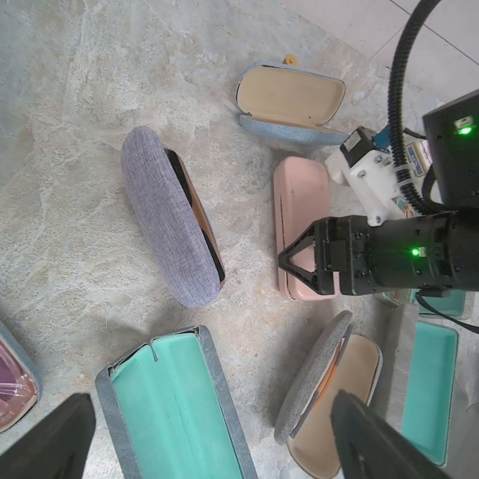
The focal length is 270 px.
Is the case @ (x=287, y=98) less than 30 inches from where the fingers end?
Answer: Yes.
